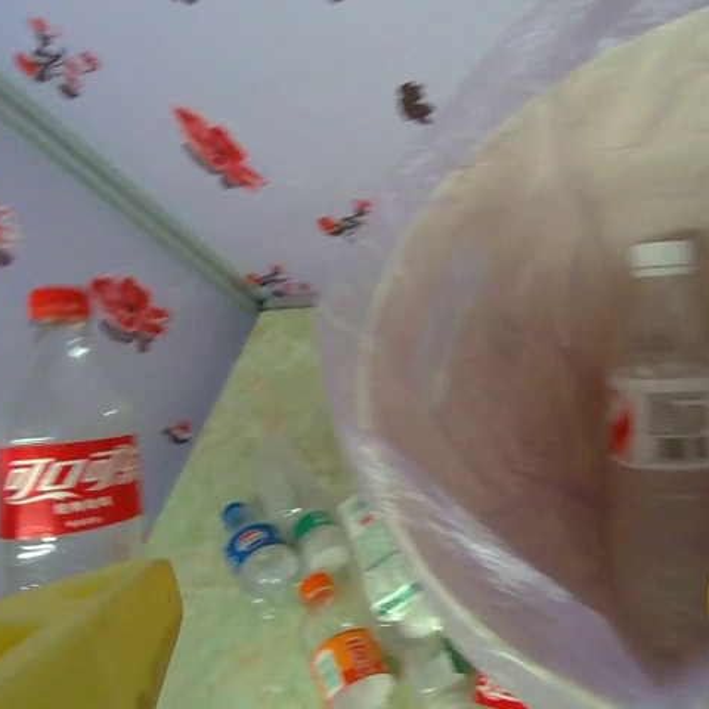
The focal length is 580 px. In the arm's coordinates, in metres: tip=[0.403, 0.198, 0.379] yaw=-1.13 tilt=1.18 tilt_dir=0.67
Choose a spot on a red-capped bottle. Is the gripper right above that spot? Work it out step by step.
Red-capped bottle: pixel (65, 429)
Going straight down, the gripper lands at: (578, 655)
Gap right in the picture ≈ -0.240 m
Gap up in the picture ≈ 0.127 m
Picture right, in the arm's axes = (cos(yaw), sin(yaw)) = (cos(-1.13), sin(-1.13)) = (0.427, -0.904)
Picture up, in the arm's axes = (-sin(yaw), cos(yaw)) = (0.904, 0.427)
Move = gap right × picture right + gap up × picture up = -0.240 × (0.427, -0.904) + 0.127 × (0.904, 0.427) = (0.012, 0.271) m
New position = tip + move = (0.403, 0.198) + (0.012, 0.271) = (0.415, 0.469) m
Distance to move = √(0.012² + 0.271²) = 0.271 m
Lined up (within 0.02 m)? 0.271 ≥ 0.02, so no
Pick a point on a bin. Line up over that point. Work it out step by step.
Bin: pixel (532, 370)
Going straight down, the gripper lands at: (578, 655)
Gap right in the picture ≈ -0.035 m
Gap up in the picture ≈ 0.172 m
Picture right, in the arm's axes = (cos(yaw), sin(yaw)) = (cos(-1.13), sin(-1.13)) = (0.427, -0.904)
Picture up, in the arm's axes = (-sin(yaw), cos(yaw)) = (0.904, 0.427)
Move = gap right × picture right + gap up × picture up = -0.035 × (0.427, -0.904) + 0.172 × (0.904, 0.427) = (0.141, 0.105) m
New position = tip + move = (0.403, 0.198) + (0.141, 0.105) = (0.544, 0.303) m
Distance to move = √(0.141² + 0.105²) = 0.176 m
Lined up before moving (within 0.02 m)? 0.176 ≥ 0.02, so no
